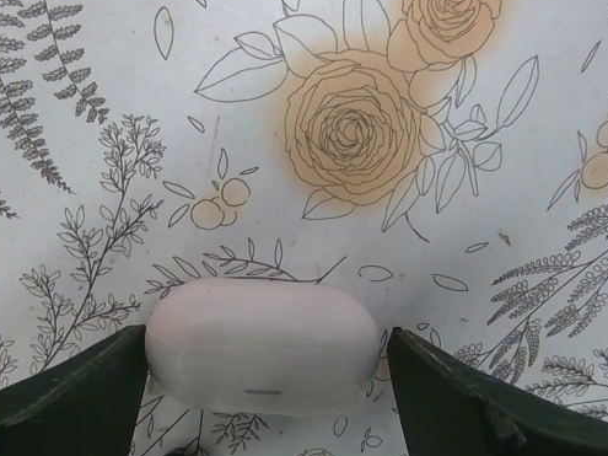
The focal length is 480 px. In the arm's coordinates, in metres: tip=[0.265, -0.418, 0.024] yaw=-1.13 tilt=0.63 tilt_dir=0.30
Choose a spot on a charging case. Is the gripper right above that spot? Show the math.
Charging case: at (264, 347)
Where the gripper would land: (268, 339)
Offset right in the picture: about -0.003 m
Offset up in the picture: about 0.005 m
Picture right, in the arm's axes = (cos(yaw), sin(yaw)) = (cos(-1.13), sin(-1.13)) = (0.427, -0.904)
Picture up, in the arm's axes = (-sin(yaw), cos(yaw)) = (0.904, 0.427)
Move = offset right * picture right + offset up * picture up = -0.003 * (0.427, -0.904) + 0.005 * (0.904, 0.427) = (0.003, 0.005) m
New position = tip + move = (0.265, -0.418) + (0.003, 0.005) = (0.268, -0.413) m
Distance to move = sqrt(0.003^2 + 0.005^2) = 0.006 m
Lined up (within 0.02 m)? 0.006 < 0.02, so yes
